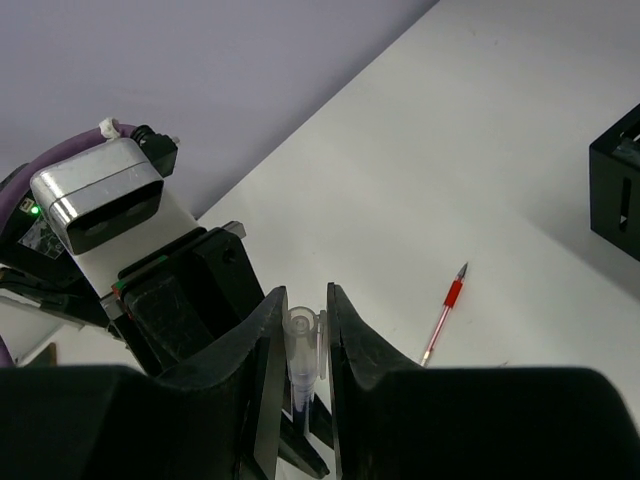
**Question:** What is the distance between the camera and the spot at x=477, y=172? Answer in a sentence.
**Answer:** Looking through the camera, the spot at x=477, y=172 is about 47.8 centimeters away.

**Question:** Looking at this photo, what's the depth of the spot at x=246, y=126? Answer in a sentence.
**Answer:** The spot at x=246, y=126 sits 70.3 centimeters from the camera.

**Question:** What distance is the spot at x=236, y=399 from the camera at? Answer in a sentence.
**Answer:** The spot at x=236, y=399 has a depth from the camera of 5.9 centimeters.

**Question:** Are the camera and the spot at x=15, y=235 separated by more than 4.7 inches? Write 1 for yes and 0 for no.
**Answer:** 1

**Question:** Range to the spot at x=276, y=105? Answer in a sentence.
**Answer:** In camera coordinates, the spot at x=276, y=105 has a depth of 70.1 centimeters.

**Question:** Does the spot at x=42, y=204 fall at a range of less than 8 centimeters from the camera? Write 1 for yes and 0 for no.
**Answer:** 0

